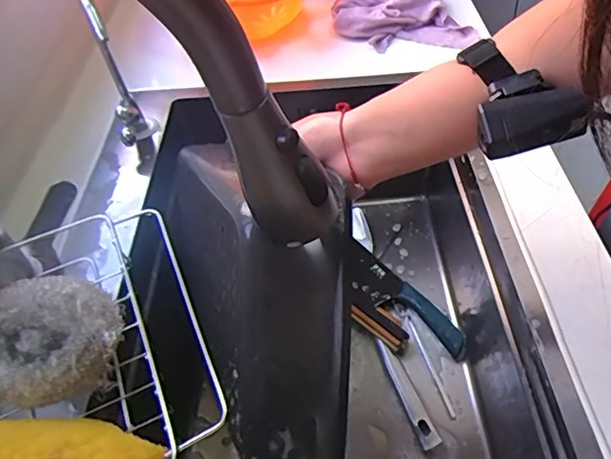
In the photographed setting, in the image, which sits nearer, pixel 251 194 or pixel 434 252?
pixel 251 194

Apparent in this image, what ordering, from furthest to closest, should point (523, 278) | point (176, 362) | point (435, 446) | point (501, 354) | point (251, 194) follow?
point (176, 362)
point (501, 354)
point (435, 446)
point (523, 278)
point (251, 194)

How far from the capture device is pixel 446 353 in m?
0.639

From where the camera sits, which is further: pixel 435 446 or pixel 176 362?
pixel 176 362

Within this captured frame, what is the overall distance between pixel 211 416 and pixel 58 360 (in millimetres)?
337

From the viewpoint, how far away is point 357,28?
0.739m

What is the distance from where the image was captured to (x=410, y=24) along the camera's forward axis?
75.2cm

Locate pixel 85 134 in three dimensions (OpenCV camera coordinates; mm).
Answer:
(-257, -116, 671)

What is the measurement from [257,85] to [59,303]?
178mm

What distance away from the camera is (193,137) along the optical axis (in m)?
0.630

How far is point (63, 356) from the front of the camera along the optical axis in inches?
12.89

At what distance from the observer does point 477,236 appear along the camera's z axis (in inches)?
22.16

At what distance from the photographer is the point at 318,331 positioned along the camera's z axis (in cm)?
37.8

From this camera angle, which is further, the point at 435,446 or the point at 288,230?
the point at 435,446

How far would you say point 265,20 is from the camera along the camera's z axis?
2.414 ft

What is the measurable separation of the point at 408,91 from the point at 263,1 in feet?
1.362

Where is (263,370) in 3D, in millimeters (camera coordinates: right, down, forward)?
(-27, 98, 376)

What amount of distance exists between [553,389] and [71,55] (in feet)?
2.525

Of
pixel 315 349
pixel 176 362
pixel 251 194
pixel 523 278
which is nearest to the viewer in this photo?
pixel 251 194

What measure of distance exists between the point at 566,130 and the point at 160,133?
0.490m

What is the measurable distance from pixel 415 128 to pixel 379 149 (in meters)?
0.030

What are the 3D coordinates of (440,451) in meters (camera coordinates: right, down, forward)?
(0.150, 0.243, 0.564)

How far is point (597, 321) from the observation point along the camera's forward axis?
411 mm
